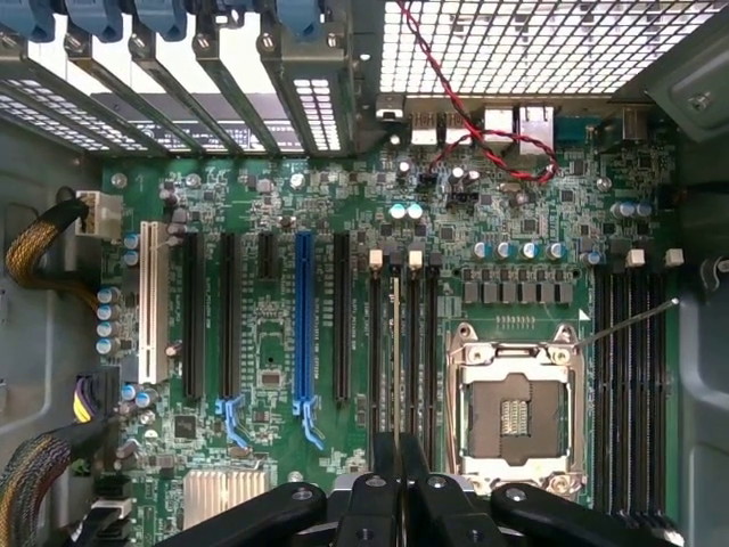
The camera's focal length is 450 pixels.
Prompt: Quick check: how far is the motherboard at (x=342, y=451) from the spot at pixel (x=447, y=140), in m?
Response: Approximately 0.177 meters.

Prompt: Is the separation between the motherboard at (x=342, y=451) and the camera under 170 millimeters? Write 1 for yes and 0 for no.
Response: 0

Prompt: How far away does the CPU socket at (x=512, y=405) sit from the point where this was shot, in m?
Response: I'd say 0.245 meters.

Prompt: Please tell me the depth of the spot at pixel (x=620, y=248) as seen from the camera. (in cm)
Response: The camera is 24.4 centimeters from the spot at pixel (x=620, y=248).

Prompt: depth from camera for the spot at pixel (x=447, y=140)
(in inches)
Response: That's 9.2 inches.

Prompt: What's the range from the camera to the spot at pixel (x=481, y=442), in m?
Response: The spot at pixel (x=481, y=442) sits about 0.244 meters away.

